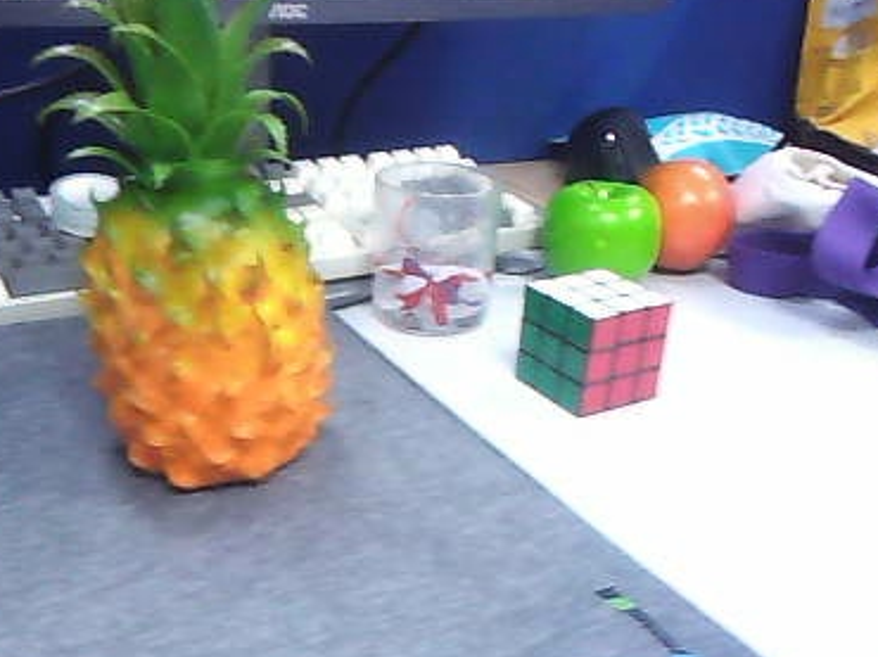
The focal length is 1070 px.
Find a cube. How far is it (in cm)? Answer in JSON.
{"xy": [596, 328], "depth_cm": 54.1}
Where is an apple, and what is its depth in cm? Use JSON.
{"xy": [601, 221], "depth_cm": 69.1}
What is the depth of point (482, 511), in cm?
43.8
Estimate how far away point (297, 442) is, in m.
0.451
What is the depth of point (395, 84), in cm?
82.9
